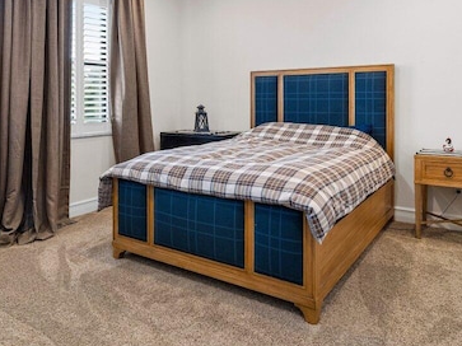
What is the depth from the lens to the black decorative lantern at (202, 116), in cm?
485.4
